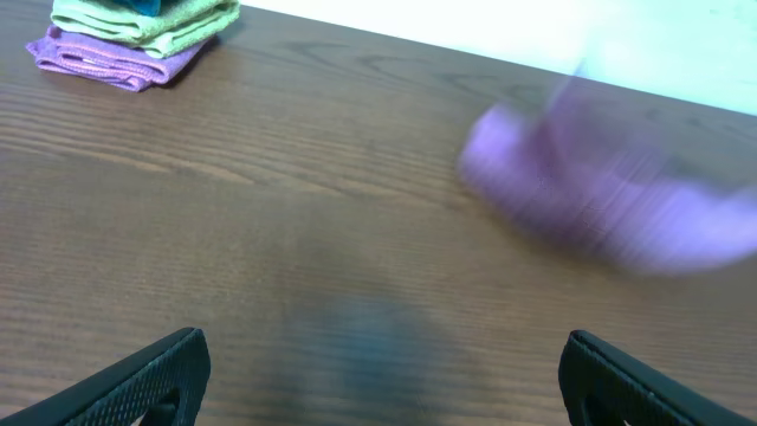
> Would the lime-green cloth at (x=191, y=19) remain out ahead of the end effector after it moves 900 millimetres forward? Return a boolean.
False
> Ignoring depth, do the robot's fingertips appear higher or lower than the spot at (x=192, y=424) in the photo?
Higher
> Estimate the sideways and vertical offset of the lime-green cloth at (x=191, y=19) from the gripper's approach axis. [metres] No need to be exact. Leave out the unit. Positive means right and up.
-0.19, 0.08
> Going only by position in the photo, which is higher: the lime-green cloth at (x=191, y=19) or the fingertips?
The lime-green cloth at (x=191, y=19)
